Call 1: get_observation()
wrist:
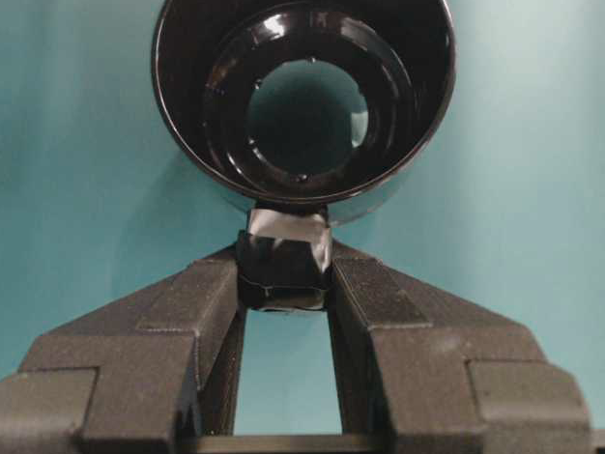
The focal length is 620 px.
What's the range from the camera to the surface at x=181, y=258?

The surface at x=181, y=258 sits about 8.1 inches away.

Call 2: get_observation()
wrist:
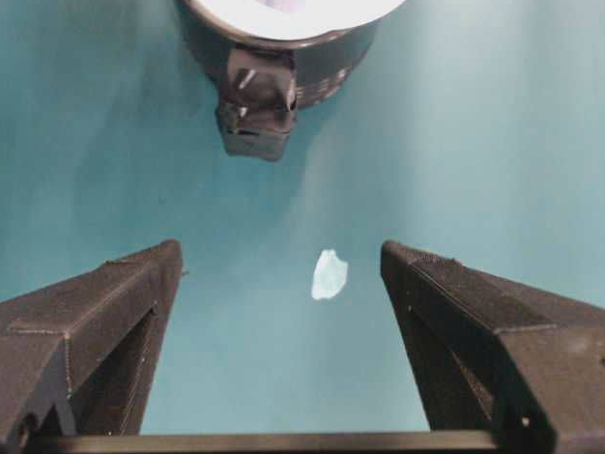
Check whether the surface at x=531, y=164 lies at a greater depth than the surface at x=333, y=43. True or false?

true

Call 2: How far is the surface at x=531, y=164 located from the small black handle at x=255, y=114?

I get 4.9 inches.

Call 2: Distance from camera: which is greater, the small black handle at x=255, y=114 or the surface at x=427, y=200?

The surface at x=427, y=200.

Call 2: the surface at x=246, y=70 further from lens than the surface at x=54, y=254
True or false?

false

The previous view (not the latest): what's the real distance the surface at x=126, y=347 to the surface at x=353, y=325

Around 1.7 inches, point to point.

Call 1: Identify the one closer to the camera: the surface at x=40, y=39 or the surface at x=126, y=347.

That's the surface at x=126, y=347.

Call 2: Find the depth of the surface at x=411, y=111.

That's 9.4 inches.

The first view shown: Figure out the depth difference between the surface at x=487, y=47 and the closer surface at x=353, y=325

That's about 4.2 inches.

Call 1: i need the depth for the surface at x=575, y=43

8.5 inches or so.

